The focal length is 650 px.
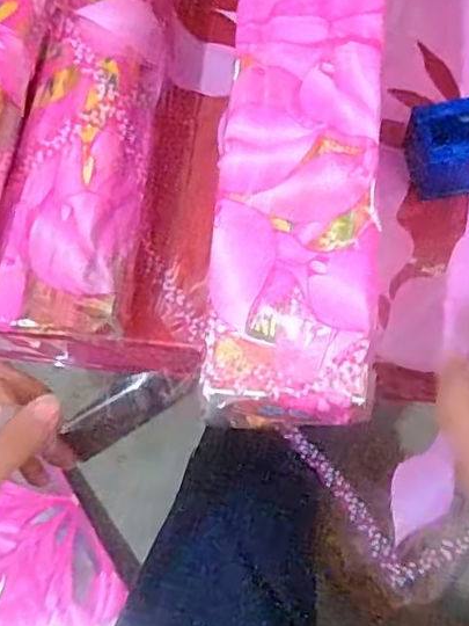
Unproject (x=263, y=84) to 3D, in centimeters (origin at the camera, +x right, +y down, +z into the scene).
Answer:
(1.7, -13.0, 36.5)

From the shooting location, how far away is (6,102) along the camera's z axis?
41.0 cm

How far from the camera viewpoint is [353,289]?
0.330 meters

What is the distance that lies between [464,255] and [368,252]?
133 millimetres

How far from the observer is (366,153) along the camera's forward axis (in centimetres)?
34.9

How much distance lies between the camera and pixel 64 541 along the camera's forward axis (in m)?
0.885

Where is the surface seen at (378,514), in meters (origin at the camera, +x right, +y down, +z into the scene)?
(0.105, 0.147, 0.472)

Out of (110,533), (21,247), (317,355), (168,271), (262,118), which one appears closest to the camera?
(317,355)

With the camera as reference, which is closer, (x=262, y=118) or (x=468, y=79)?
(x=262, y=118)

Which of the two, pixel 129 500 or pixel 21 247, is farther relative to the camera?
pixel 129 500

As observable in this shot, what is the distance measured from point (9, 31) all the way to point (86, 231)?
0.133 metres

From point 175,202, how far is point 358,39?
0.175 m

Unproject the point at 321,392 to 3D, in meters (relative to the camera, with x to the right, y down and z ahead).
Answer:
(0.043, 0.040, 0.322)

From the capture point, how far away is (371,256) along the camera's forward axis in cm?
33.8

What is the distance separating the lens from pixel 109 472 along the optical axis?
2.990 ft

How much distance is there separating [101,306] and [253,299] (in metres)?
0.116

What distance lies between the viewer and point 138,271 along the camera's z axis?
1.468 feet

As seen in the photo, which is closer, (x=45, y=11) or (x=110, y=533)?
(x=45, y=11)

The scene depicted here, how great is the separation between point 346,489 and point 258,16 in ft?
1.064

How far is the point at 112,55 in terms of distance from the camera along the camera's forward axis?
45.0cm

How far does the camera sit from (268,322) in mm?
334

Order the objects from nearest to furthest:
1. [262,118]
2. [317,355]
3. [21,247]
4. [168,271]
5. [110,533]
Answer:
1. [317,355]
2. [262,118]
3. [21,247]
4. [168,271]
5. [110,533]

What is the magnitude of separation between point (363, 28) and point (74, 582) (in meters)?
0.776
